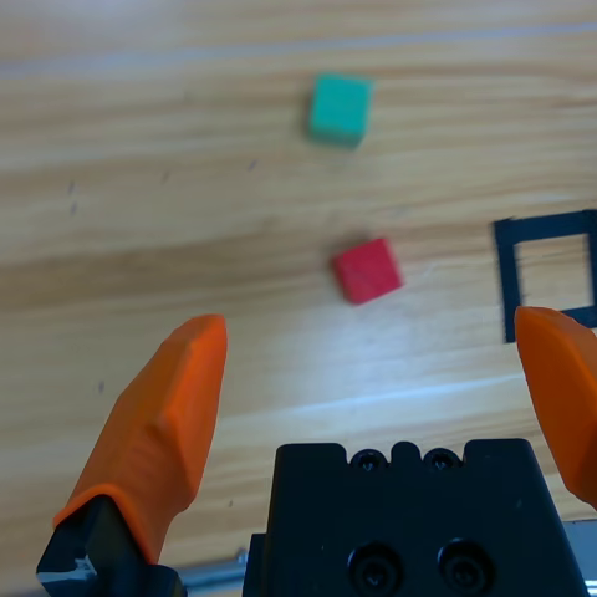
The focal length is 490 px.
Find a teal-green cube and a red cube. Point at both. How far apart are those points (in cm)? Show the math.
Teal-green cube: pixel (341, 100), depth ≈ 34.7 cm
Red cube: pixel (366, 270), depth ≈ 35.4 cm
Difference across the image ≈ 12.2 cm
Depth difference = 35.4 - 34.7 = 0.7 cm
Total distance = √(difference across the image² + depth difference²) = √(12.2² + 0.7²) = 12.2 cm
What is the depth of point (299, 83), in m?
0.38
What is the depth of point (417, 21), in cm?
39.3
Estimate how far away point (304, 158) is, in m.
0.39
